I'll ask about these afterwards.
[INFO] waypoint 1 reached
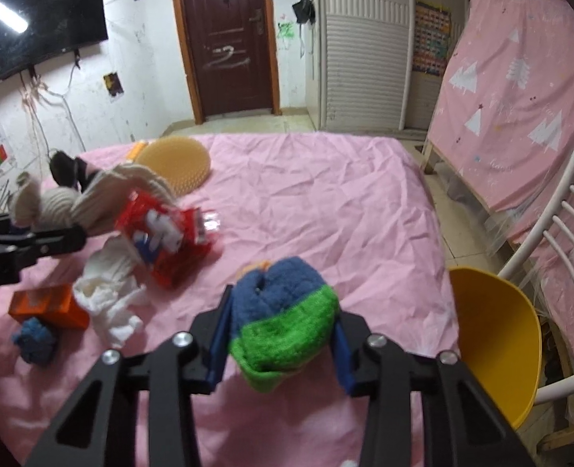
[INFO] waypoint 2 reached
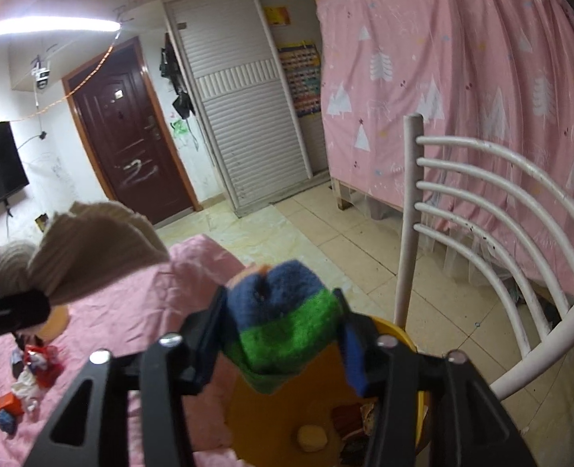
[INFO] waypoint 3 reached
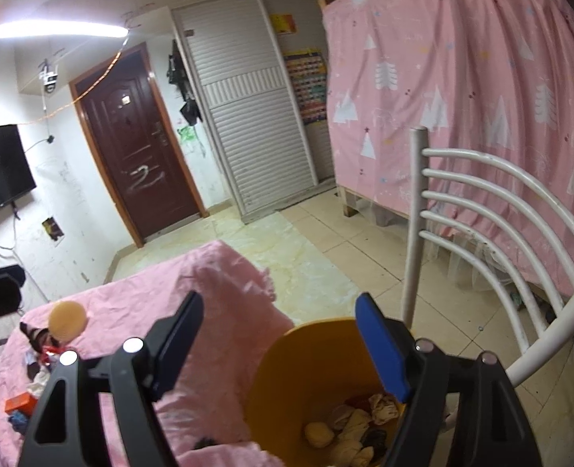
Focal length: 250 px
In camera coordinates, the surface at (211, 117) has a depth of 168.7 centimetres.
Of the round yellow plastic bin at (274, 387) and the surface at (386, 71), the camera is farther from the surface at (386, 71).
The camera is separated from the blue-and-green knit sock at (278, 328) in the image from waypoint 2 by 9.0 centimetres.
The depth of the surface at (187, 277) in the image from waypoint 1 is 14.7 centimetres.
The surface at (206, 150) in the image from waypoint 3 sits 231.6 centimetres from the camera.
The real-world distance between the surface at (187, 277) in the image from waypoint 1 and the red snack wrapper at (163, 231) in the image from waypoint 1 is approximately 3.3 centimetres.
